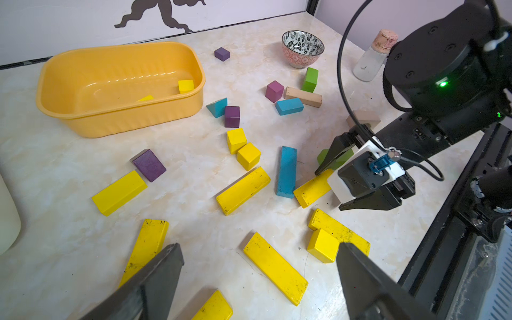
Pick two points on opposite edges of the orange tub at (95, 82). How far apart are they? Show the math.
Physical size ~ 16.6 cm
Opposite edges: (115, 45), (125, 131)
Size in the image = sqrt((125 - 115)**2 + (131 - 45)**2) = 87 px
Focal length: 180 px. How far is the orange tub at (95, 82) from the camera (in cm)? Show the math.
Depth = focal length * physical size / size in the image = 180 * 16.6 / 87 = 34.3 cm
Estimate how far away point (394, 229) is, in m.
0.30
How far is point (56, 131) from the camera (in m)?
0.30
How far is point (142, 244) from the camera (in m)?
0.23
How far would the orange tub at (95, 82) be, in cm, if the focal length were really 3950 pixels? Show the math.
Depth = focal length * physical size / size in the image = 3950 * 16.6 / 87 = 753.7 cm
